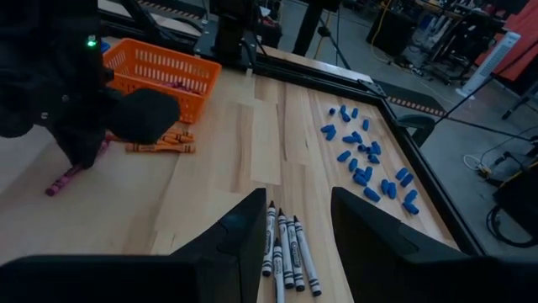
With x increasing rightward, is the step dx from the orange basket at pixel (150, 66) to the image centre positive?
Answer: yes
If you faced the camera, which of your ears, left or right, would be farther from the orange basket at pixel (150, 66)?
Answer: left
